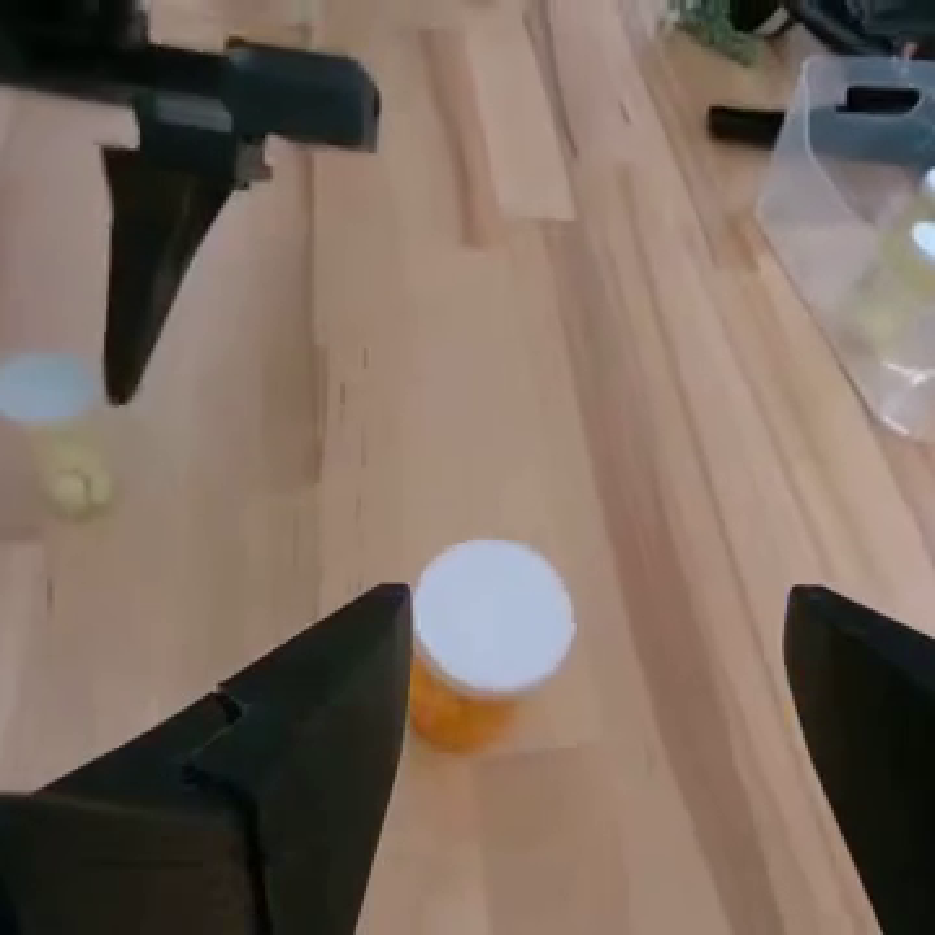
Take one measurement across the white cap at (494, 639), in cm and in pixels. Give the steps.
Real span ≈ 4.5 cm
Opposite edges: (494, 541), (494, 694)
Apparent span = 694 - 541 = 153 px
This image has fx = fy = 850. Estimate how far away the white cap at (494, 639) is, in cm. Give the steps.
Distance from the camera = focal length * real span / apparent span = 850 * 4.5 / 153 = 25.0 cm
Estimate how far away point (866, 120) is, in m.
0.487
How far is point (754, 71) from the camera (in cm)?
57.3
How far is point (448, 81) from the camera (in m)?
0.487
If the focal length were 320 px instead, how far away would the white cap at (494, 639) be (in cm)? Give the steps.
Distance from the camera = focal length * real span / apparent span = 320 * 4.5 / 153 = 9.4 cm
